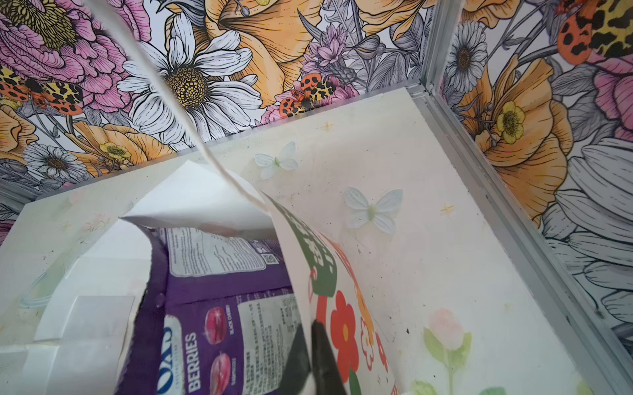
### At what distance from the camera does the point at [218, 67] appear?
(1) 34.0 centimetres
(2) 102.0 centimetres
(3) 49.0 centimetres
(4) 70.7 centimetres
3

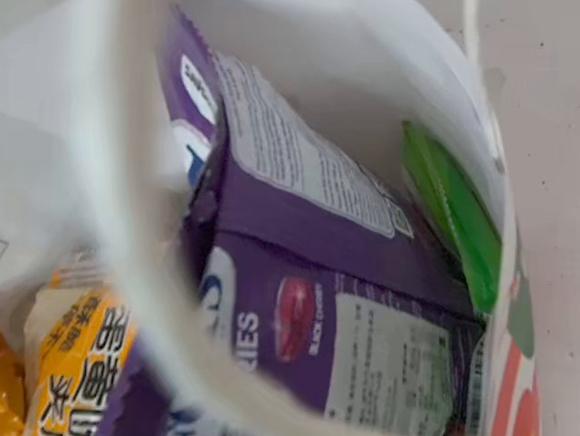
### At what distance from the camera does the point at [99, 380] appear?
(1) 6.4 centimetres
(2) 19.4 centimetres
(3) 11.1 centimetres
2

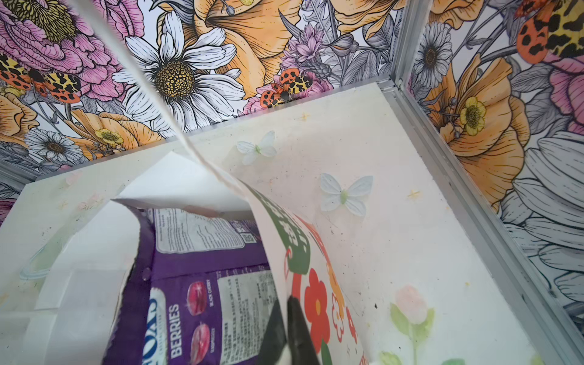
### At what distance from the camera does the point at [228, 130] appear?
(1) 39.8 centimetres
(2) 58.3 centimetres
2

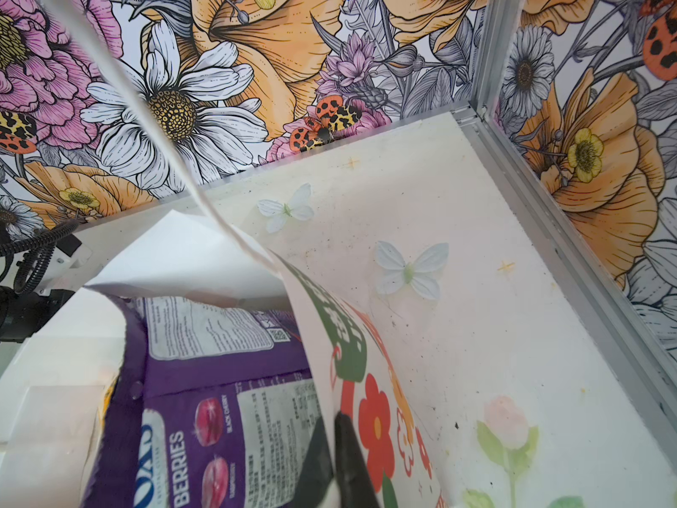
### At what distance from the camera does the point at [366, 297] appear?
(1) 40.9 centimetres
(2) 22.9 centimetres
1

